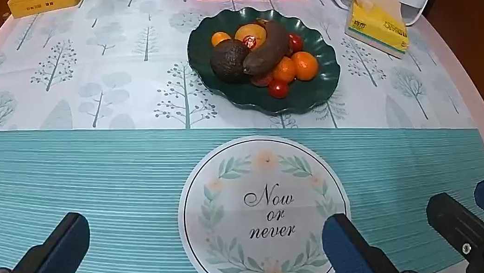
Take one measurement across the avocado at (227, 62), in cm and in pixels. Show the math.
Real size ≈ 5.9 cm
Opposite edges: (224, 81), (232, 38)
Size in the image = sqrt((232 - 224)^2 + (81 - 38)^2) = 44 px
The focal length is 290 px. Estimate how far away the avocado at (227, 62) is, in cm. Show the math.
Depth = focal length * real size / size in the image = 290 * 5.9 / 44 = 38.9 cm
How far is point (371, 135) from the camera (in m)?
0.365
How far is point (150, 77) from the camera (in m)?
0.416
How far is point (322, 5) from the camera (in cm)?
55.7
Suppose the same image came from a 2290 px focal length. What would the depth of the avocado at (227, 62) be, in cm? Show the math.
Depth = focal length * real size / size in the image = 2290 * 5.9 / 44 = 307.1 cm
